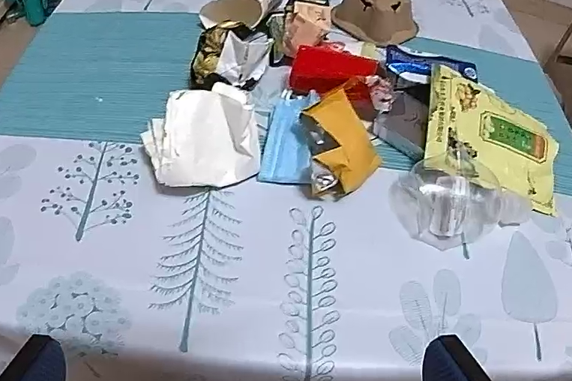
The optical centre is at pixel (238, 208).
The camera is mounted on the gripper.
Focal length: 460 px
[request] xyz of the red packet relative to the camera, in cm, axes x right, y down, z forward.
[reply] (8.7, -13.7, 43.1)
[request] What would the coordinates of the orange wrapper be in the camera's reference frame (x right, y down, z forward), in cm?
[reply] (8.5, -5.3, 38.5)
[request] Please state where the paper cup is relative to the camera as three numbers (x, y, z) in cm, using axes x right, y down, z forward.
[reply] (0.3, -23.9, 49.3)
